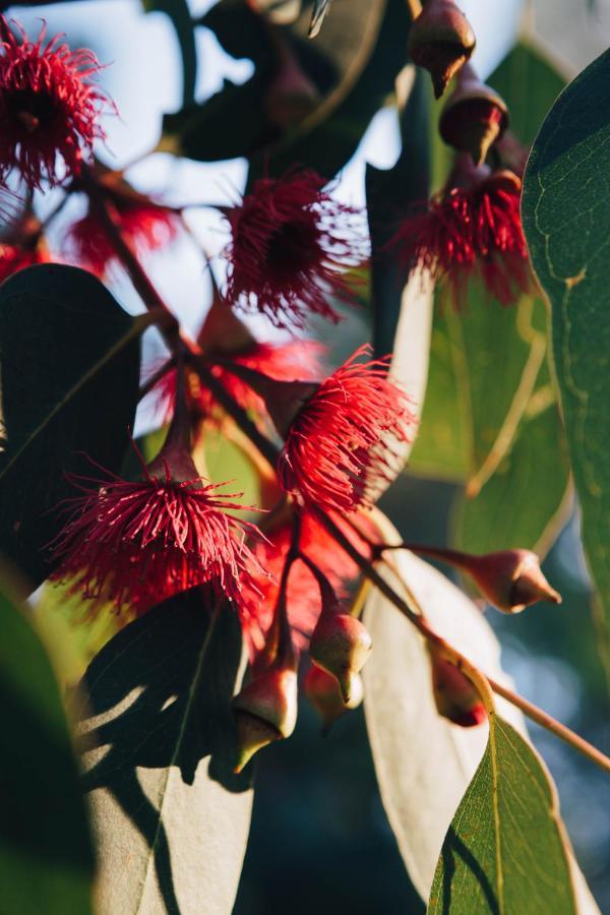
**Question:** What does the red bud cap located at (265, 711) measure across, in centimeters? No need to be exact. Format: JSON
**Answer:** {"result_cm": 1}

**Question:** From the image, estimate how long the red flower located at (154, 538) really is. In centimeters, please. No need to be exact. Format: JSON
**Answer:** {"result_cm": 3}

